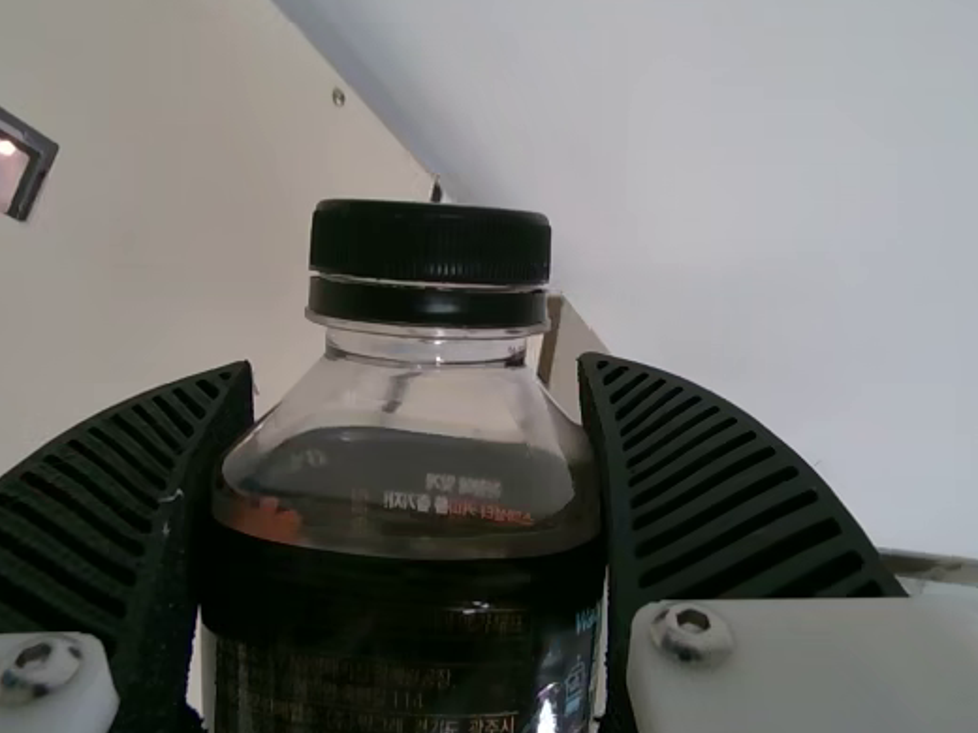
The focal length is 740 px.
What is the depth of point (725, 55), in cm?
53.2
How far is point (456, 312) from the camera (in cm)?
10.2
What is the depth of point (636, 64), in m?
0.562
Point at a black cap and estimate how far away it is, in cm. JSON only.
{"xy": [439, 245], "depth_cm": 10.0}
